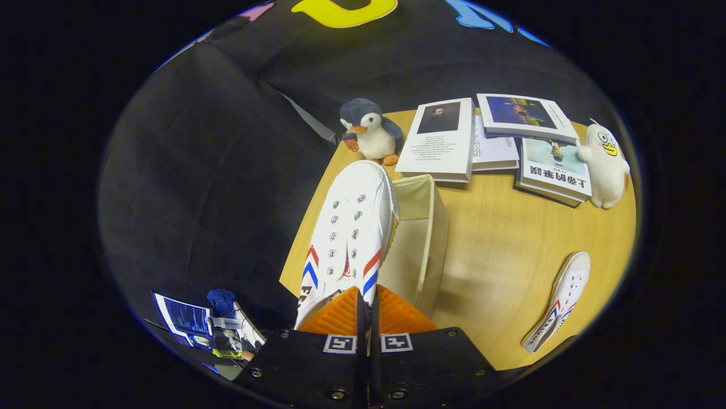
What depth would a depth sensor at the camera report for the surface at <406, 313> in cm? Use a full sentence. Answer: From the look of it, the surface at <406, 313> is 9.7 centimeters from the camera.
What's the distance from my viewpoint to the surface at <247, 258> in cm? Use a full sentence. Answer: The camera sees the surface at <247, 258> at a depth of 81.0 centimeters.
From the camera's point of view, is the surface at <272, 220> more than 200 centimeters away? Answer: Nope
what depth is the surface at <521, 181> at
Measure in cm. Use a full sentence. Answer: The z-distance from the camera to the surface at <521, 181> is 27.1 centimeters.
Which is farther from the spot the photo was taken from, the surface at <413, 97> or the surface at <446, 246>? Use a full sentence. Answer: Of the surface at <413, 97> and the surface at <446, 246>, the one farther from the camera is the surface at <413, 97>.
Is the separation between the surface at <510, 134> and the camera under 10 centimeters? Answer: Nope
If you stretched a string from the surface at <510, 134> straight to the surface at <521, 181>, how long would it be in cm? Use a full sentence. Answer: The surface at <510, 134> and the surface at <521, 181> sit about 12.5 centimeters from each other.
